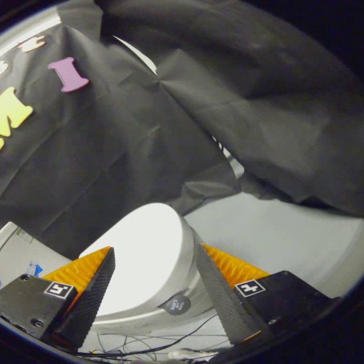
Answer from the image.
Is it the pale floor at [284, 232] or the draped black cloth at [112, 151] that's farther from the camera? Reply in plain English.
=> Looks like the draped black cloth.
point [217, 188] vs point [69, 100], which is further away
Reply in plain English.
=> It would be point [217, 188].
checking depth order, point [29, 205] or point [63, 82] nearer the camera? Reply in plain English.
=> Point [63, 82] is nearer the lens.
